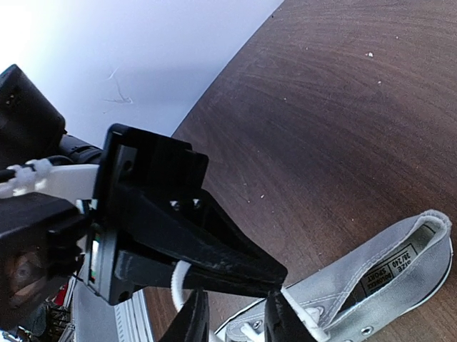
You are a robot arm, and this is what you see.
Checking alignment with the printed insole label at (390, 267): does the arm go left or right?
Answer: Right, judging by the image.
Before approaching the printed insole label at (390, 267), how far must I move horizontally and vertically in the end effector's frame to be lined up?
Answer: It's 11.7 cm right and 3.9 cm down in the gripper's frame.
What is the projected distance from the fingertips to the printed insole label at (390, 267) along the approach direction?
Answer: 4.1 cm.
